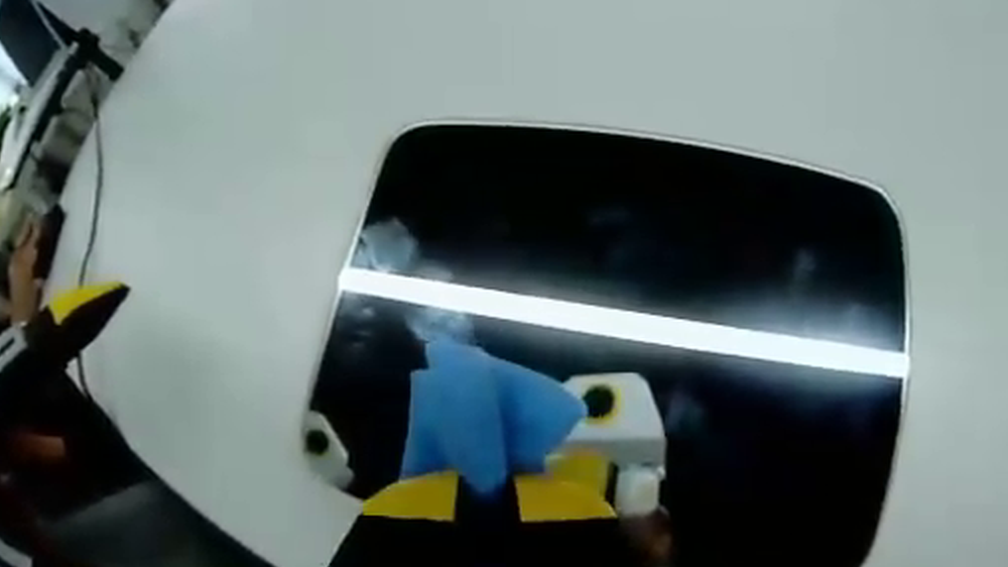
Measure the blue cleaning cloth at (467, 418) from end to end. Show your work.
True span ≈ 4.4 cm
Edges: (411, 405), (562, 440)
Apparent span = √((562 − 411)² + (440 − 405)²) = 155 px
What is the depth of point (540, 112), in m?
0.175
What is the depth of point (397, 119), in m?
0.199
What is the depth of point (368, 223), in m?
0.179
